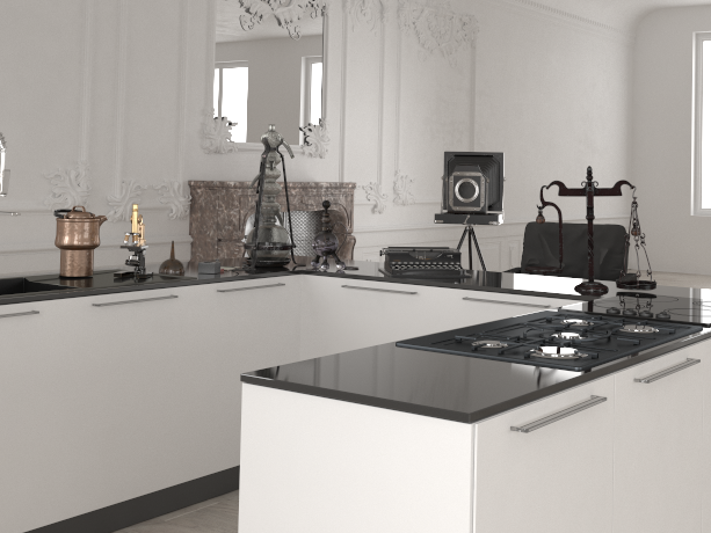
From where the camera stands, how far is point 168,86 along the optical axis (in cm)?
775

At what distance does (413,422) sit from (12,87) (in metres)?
5.47

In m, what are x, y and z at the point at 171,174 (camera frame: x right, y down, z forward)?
(-1.40, -0.70, 7.85)

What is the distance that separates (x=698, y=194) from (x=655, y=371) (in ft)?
41.2

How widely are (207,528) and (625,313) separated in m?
1.76

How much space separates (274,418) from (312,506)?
19cm

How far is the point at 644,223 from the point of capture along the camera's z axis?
14805mm

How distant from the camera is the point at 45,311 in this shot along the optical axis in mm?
3599

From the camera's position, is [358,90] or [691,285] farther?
[691,285]

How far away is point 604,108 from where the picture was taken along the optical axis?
551 inches

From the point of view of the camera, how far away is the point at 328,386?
7.03 ft

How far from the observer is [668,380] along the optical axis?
8.83ft

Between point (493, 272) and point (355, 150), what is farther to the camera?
point (355, 150)

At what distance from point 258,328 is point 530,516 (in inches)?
97.0

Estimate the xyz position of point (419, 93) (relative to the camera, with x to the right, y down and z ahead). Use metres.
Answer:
(0.65, -1.77, 10.38)

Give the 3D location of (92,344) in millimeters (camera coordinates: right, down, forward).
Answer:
(-932, 270, 3766)

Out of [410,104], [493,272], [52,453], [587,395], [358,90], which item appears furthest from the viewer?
[410,104]

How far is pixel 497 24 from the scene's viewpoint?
11536 mm

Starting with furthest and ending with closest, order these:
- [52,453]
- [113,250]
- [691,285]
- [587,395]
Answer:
1. [691,285]
2. [113,250]
3. [52,453]
4. [587,395]

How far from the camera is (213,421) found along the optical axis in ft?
14.0

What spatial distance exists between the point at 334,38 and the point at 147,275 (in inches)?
217

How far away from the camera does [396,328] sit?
4337 mm

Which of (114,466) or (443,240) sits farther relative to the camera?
(443,240)
